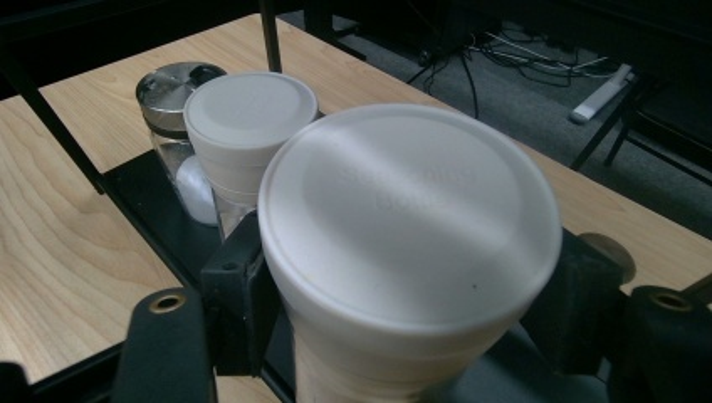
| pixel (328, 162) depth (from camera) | 0.072 metres |
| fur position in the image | fur not found |
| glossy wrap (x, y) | glossy wrap not found |
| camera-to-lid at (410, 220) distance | 0.064 metres |
